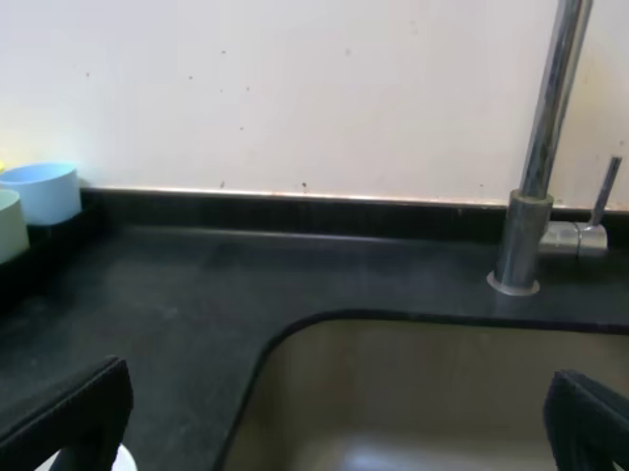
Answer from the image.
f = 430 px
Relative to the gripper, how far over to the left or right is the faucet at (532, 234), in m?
0.167 to the right
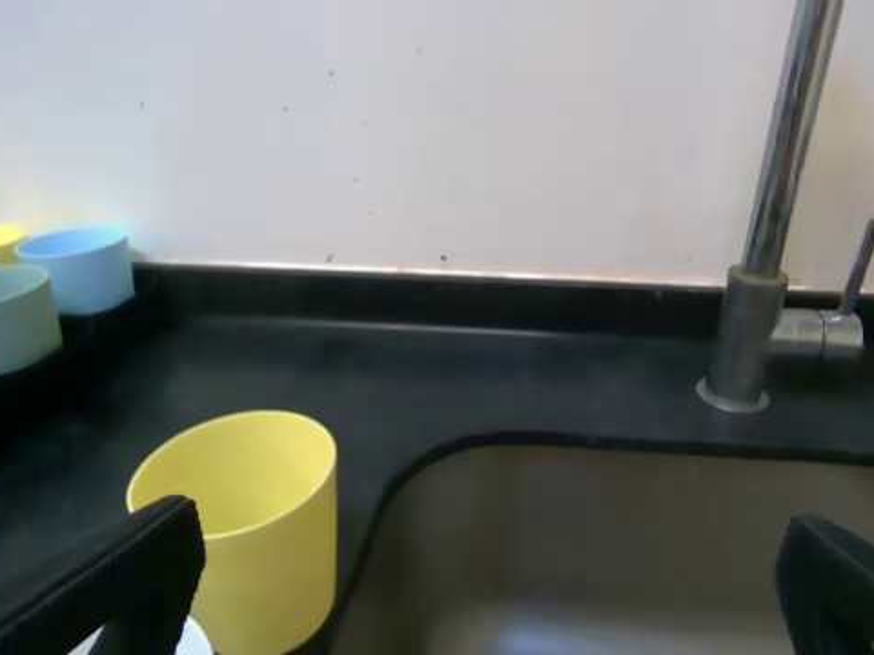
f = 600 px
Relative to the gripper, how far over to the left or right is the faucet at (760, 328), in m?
0.167 to the right
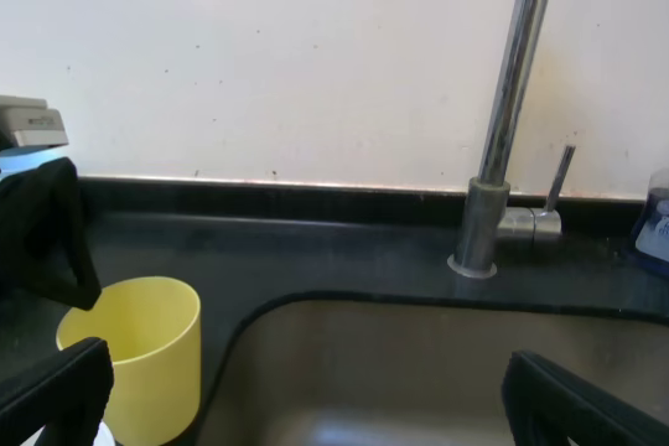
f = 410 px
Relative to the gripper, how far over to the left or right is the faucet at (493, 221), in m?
0.169 to the right
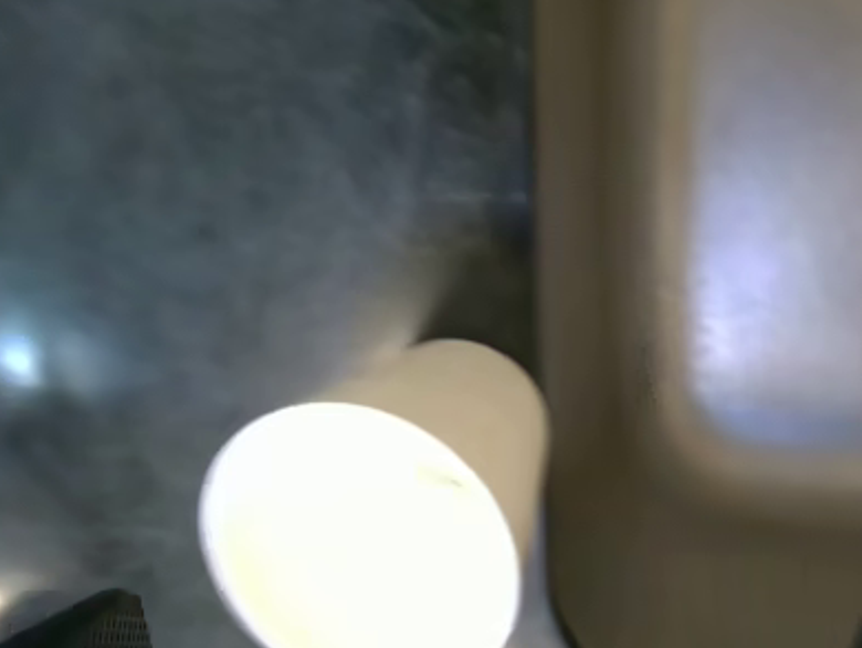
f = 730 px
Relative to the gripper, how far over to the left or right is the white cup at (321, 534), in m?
0.046 to the left
